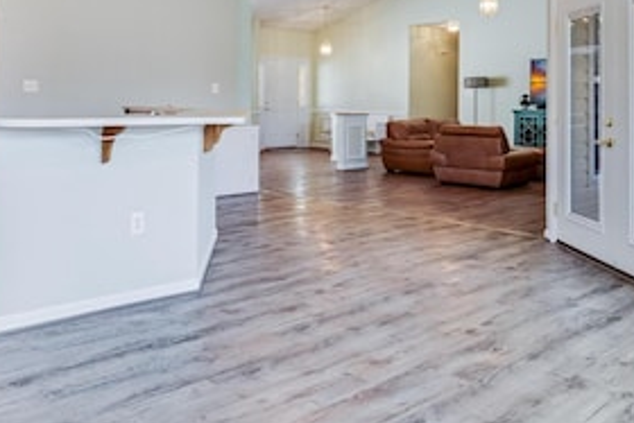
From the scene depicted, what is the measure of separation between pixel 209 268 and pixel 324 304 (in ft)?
3.00

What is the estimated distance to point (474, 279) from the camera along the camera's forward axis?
4439 millimetres

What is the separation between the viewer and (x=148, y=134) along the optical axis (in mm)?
3413

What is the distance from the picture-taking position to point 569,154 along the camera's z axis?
5242 mm

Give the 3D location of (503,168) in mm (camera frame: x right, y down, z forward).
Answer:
(2161, -568, 8582)

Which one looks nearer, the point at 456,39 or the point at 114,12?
the point at 114,12

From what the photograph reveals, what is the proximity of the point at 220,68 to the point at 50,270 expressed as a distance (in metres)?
4.82

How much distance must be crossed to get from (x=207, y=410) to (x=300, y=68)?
12.3 metres

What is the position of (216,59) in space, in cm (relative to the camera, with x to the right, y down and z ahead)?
(-117, -175, 749)

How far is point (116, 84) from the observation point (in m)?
6.55

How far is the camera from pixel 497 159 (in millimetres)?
8575

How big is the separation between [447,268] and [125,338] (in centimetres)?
234

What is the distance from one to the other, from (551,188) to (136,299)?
11.3 feet

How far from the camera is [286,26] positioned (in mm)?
13758

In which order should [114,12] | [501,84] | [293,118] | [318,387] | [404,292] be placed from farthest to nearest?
[293,118] → [501,84] → [114,12] → [404,292] → [318,387]

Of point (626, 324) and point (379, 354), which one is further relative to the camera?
point (626, 324)

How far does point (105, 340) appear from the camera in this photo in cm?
304

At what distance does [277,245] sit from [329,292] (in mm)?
1173

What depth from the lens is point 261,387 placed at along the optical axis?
2714 mm

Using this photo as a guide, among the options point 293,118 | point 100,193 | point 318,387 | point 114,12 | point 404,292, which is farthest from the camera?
point 293,118

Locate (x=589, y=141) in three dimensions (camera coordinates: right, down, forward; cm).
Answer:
(179, -51, 491)

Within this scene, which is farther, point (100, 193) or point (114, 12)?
point (114, 12)

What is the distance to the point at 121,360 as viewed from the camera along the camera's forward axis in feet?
9.34
